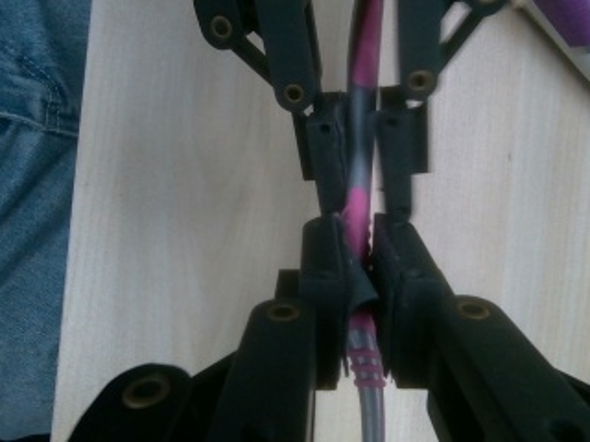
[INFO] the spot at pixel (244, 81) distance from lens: 173mm
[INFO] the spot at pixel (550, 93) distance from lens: 166mm
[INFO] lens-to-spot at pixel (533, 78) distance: 167mm
